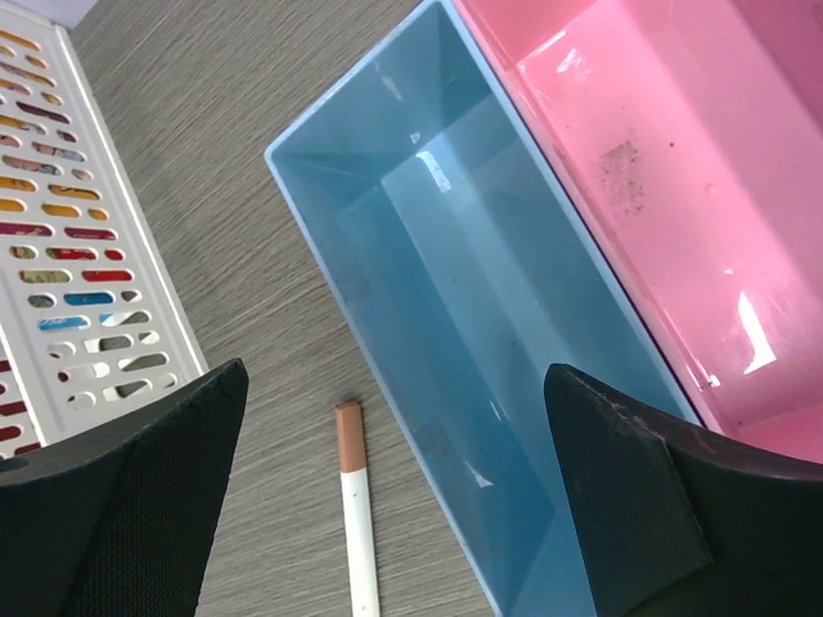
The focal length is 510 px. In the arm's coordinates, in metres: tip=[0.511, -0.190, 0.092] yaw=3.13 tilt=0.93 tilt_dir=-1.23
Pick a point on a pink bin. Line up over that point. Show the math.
Pink bin: pixel (673, 112)
Where the gripper would land: (437, 361)
Error right in the picture ≈ 0.075 m
Error up in the picture ≈ 0.087 m
Picture right, in the arm's axes = (cos(yaw), sin(yaw)) = (cos(3.13), sin(3.13)) = (-1.000, 0.012)
Picture up, in the arm's axes = (-sin(yaw), cos(yaw)) = (-0.012, -1.000)
Move = error right × picture right + error up × picture up = 0.075 × (-1.000, 0.012) + 0.087 × (-0.012, -1.000) = (-0.076, -0.086) m
New position = tip + move = (0.511, -0.190) + (-0.076, -0.086) = (0.435, -0.276) m
Distance to move = √((-0.076)² + (-0.086)²) = 0.115 m
Lined up to begin with (within 0.02 m)? 0.115 ≥ 0.02, so no
